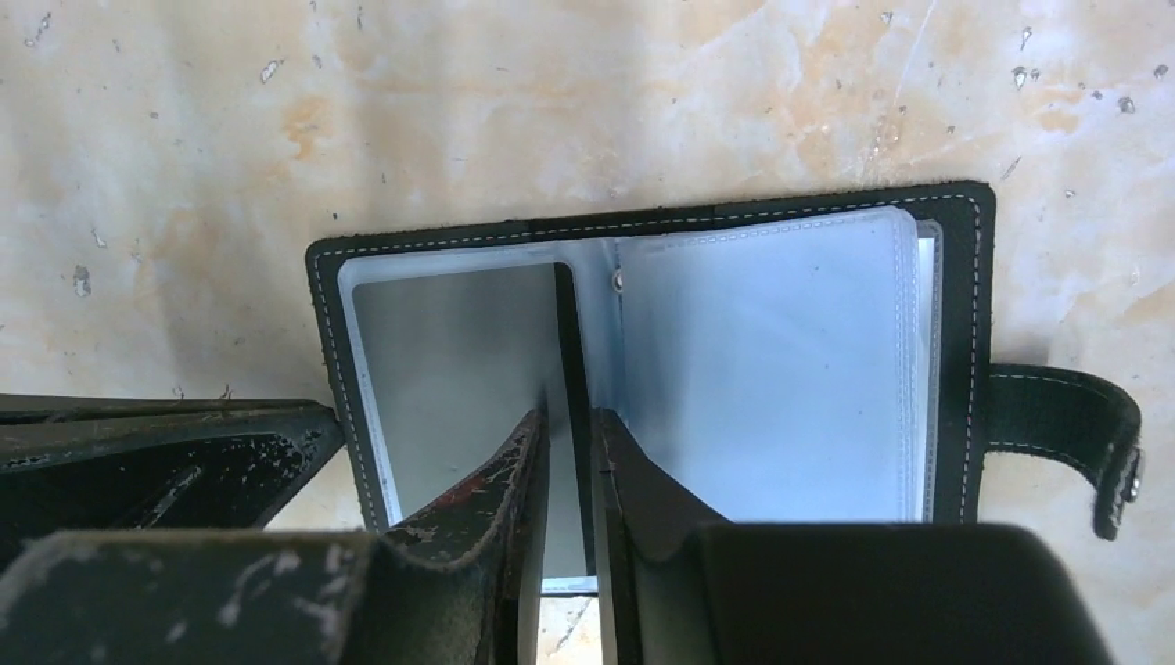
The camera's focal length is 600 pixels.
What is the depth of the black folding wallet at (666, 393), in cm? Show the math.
Physical span ≈ 16.0 cm
Opposite edges: (342, 426), (991, 361)
Span in the image = √((991 − 342)² + (426 − 361)²) = 652 px
Depth = focal length × physical span ÷ span in the image = 600 × 16.0 ÷ 652 = 14.7 cm
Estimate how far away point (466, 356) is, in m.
0.151
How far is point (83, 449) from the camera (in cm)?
11.2
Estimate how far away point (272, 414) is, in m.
0.145
